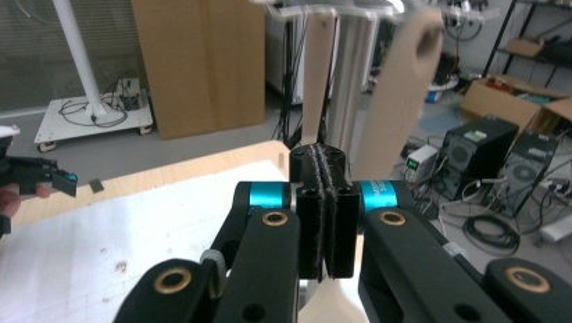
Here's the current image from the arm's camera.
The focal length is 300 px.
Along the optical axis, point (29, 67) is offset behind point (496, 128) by 0.6 m.
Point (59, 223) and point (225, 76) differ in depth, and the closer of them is point (59, 223).
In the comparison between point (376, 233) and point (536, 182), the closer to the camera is point (376, 233).
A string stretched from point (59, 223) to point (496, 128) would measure 1.8 m.
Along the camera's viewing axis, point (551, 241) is 1.3 m out.
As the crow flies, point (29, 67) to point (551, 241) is 3.2 m.
